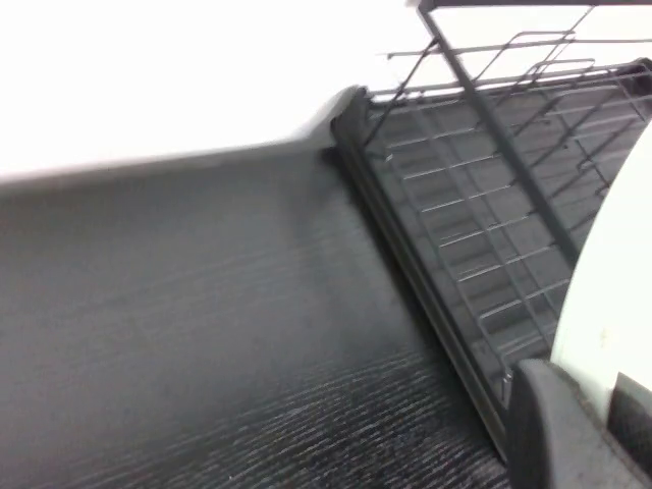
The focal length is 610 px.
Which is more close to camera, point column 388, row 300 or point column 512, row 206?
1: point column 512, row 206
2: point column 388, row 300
2: point column 388, row 300
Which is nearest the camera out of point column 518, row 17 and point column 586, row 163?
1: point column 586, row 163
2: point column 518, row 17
2: point column 518, row 17
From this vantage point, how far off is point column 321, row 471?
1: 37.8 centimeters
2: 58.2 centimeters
1: 37.8 centimeters
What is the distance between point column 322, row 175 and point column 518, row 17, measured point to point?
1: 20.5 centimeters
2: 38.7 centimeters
1: 20.5 centimeters
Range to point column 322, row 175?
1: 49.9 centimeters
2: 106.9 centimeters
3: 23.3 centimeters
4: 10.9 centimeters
1: 49.9 centimeters
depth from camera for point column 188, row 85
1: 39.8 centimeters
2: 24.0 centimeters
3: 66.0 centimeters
1: 39.8 centimeters
